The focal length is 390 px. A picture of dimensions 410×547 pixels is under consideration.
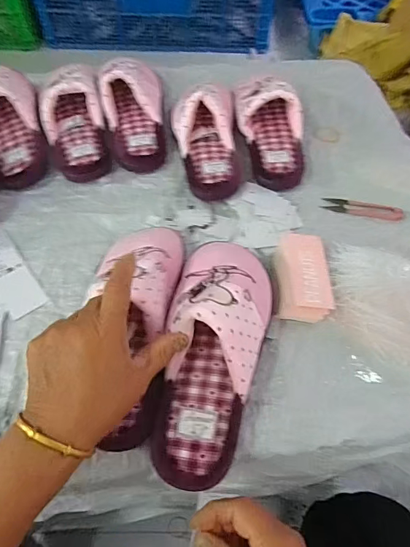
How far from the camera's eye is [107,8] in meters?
1.582

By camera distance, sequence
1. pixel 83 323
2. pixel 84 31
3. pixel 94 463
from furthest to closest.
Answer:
pixel 84 31 > pixel 94 463 > pixel 83 323

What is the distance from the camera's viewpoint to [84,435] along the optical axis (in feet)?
0.907

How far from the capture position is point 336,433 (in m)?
0.374

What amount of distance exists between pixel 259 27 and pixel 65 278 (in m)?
1.583

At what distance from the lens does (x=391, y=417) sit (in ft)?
1.247

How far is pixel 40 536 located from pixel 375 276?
0.801 metres

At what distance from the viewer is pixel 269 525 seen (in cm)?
30.2

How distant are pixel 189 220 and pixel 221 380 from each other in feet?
0.727

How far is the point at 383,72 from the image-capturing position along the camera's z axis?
111.0 cm

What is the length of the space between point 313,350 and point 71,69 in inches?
21.65

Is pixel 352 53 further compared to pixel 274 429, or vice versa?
pixel 352 53

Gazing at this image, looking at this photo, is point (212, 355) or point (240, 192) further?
point (240, 192)

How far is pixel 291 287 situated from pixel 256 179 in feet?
0.622

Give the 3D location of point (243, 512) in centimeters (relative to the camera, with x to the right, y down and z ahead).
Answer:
(3.1, 19.1, 31.1)

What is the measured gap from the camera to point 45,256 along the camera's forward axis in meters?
0.487

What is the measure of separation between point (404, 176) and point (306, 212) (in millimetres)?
162

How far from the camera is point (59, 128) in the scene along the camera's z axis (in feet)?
1.894

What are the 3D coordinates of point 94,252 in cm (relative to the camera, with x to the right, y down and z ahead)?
(-14.1, -2.7, 49.3)

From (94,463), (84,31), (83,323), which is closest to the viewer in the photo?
(83,323)

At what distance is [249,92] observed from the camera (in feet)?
1.945

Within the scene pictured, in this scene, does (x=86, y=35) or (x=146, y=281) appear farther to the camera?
(x=86, y=35)

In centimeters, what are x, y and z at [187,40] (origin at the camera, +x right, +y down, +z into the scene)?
(-7.3, -97.8, 163.0)
